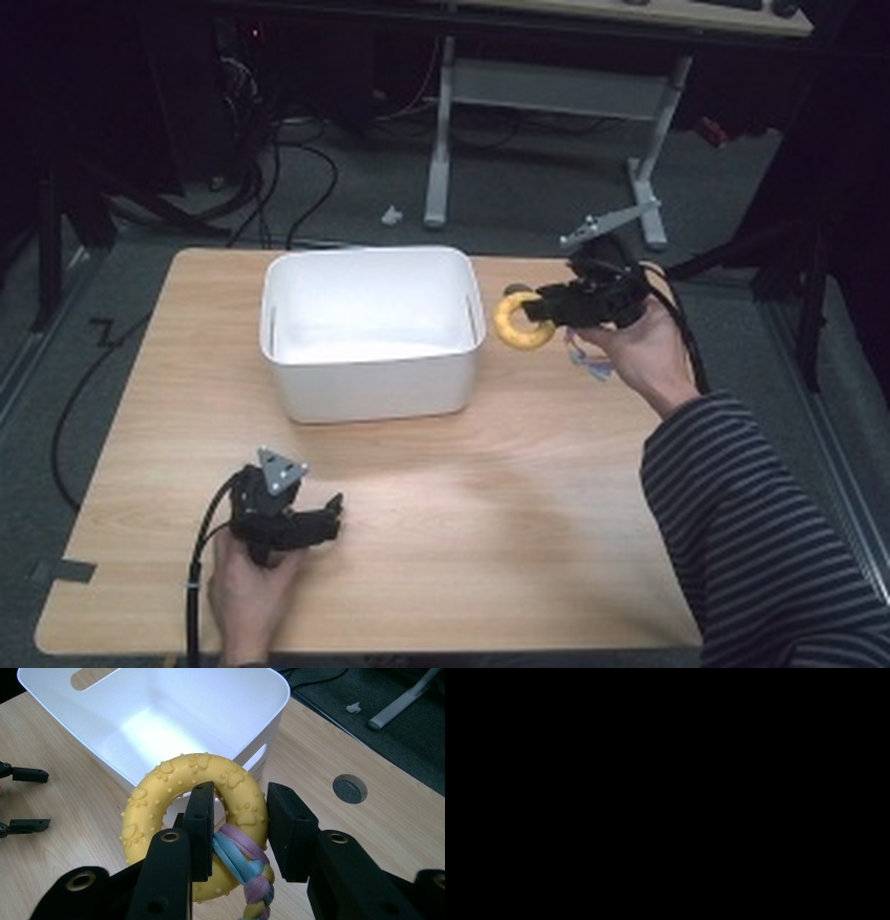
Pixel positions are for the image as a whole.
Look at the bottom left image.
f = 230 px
Can you tell how much farther the camera is from the white bin at <158, 715> than from the surface at <257, 771> (centimeters)?
9.9 cm
Can you measure the surface at <340, 737> to the white bin at <158, 715> (centimeters)?
30.7 cm
Which lies at the greater depth: the surface at <176, 768> or the surface at <340, 737>?
the surface at <340, 737>
please estimate depth for the surface at <59, 780>
In centimeters, please.
35.4 cm
